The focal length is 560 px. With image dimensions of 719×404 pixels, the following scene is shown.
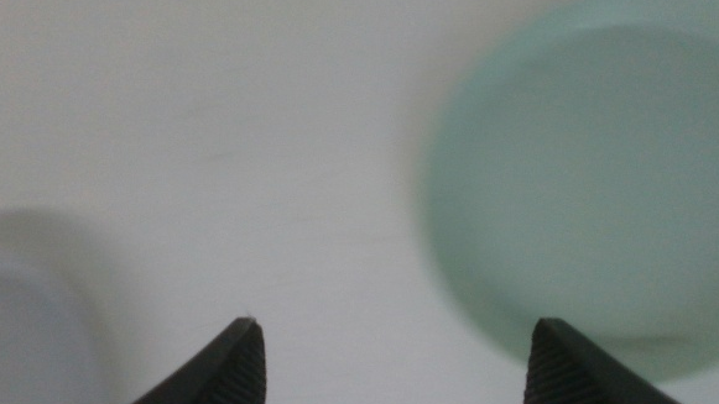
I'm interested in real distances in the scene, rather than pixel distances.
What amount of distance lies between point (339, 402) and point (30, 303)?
19.1 centimetres

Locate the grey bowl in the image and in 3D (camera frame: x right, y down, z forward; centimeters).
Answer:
(20, 320), at (-19.8, 6.9, 33.0)

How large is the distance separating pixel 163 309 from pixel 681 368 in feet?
0.88

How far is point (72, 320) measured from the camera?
12.78 inches

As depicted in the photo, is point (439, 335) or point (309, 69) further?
point (309, 69)

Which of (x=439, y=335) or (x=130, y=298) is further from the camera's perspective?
(x=130, y=298)

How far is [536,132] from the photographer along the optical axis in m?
0.29

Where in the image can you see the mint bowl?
(589,197)

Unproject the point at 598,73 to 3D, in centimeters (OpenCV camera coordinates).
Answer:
(12.0, -6.5, 28.3)

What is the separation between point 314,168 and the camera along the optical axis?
0.31m

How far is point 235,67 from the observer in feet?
1.08

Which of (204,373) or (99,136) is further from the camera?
(99,136)

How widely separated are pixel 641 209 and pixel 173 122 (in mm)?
259

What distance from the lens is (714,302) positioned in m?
0.26

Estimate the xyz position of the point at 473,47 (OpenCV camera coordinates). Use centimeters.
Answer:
(6.1, -8.2, 29.9)

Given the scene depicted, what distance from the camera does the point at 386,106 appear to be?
0.31m

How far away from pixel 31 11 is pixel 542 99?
319 mm

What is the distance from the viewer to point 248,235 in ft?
1.03

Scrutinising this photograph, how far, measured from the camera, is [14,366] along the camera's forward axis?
0.33 meters
